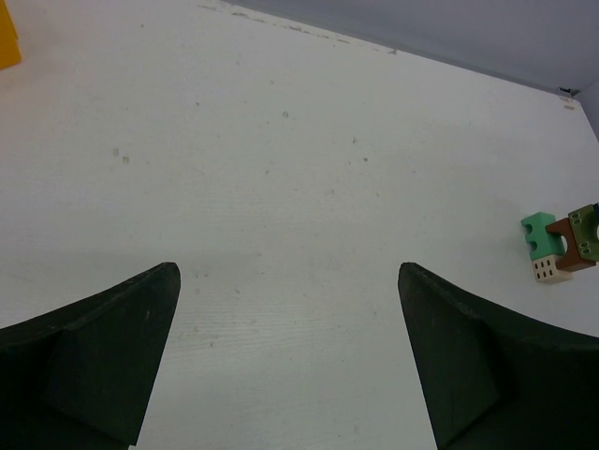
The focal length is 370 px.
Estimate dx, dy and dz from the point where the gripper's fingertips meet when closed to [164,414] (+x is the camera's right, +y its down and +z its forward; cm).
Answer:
(-9.7, 11.5, 12.1)

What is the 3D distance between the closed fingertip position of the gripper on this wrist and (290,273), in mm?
205

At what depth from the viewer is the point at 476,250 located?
18.10 inches

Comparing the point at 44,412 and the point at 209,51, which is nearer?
the point at 44,412

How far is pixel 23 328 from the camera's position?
0.263ft

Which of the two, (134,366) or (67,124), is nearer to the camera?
(134,366)

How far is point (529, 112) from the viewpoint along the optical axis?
63.8 centimetres

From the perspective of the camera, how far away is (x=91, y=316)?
8.9 cm

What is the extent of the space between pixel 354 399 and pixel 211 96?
0.339 m

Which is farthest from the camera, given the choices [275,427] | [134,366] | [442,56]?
[442,56]

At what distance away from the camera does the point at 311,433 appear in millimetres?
303

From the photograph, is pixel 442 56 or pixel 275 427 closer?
pixel 275 427

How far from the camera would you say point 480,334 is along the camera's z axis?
0.083m

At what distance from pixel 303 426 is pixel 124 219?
23.1cm

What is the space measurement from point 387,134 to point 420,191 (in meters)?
0.087

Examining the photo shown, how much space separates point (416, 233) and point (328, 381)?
0.201 metres

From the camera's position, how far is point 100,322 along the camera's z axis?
9.2cm

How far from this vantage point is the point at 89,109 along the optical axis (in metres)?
0.338

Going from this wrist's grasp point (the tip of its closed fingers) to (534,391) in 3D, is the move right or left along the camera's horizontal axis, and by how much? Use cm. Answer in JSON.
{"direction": "right", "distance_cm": 4.9}

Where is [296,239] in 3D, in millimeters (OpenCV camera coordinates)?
(-9, 12, 368)

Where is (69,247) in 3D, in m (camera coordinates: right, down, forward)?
(-0.188, 0.015, 0.289)

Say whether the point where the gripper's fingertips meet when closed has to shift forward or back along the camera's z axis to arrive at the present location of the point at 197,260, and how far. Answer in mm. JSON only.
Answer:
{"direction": "forward", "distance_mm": 174}

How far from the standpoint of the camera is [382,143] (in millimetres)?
467

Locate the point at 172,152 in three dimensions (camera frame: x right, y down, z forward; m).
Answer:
(-0.129, -0.073, 0.353)

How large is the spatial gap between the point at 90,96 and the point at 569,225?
0.568m

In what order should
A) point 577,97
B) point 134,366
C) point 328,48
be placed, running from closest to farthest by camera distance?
1. point 134,366
2. point 328,48
3. point 577,97

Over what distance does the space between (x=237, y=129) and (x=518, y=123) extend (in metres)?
0.489
